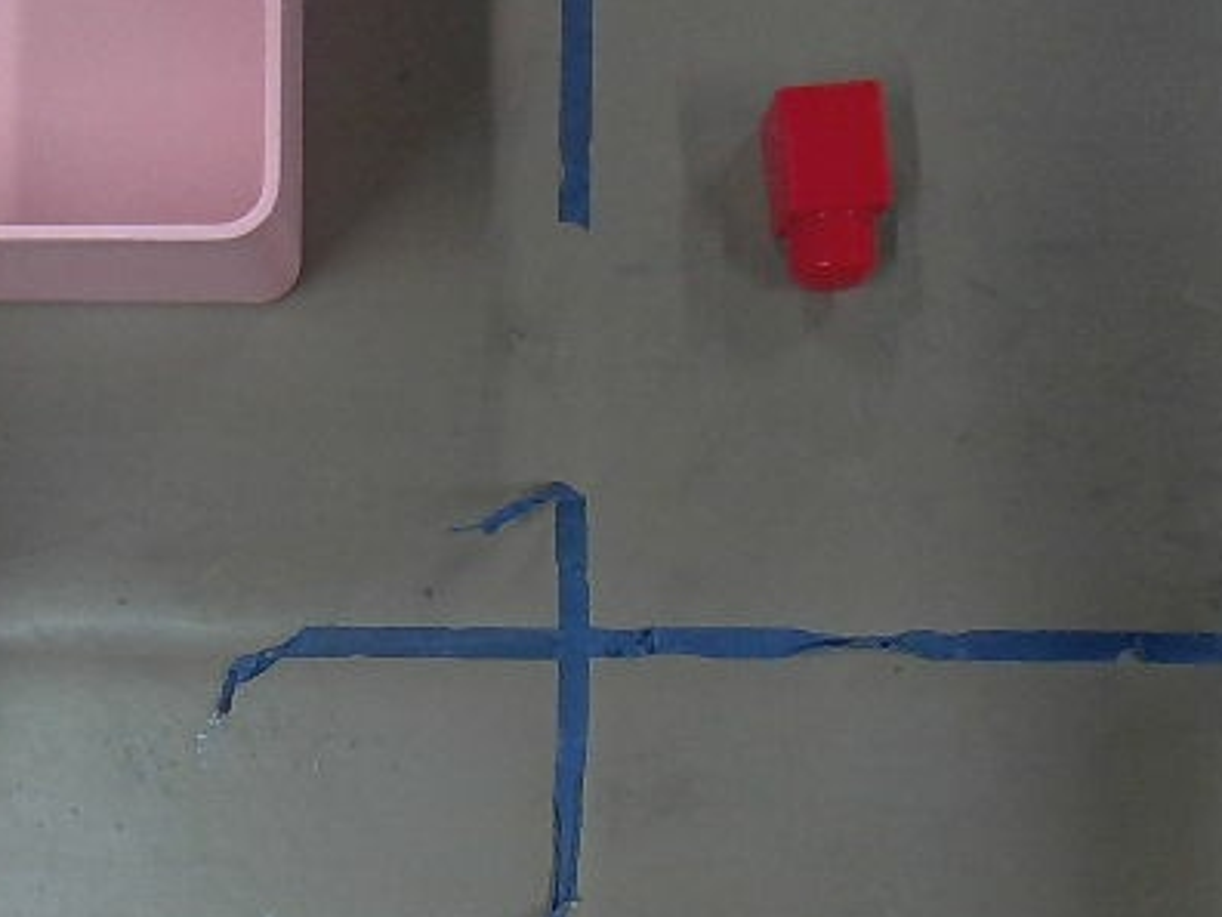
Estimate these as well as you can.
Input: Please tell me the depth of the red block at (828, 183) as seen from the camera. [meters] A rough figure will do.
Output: roughly 0.43 meters
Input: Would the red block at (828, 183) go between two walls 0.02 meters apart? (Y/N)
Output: N
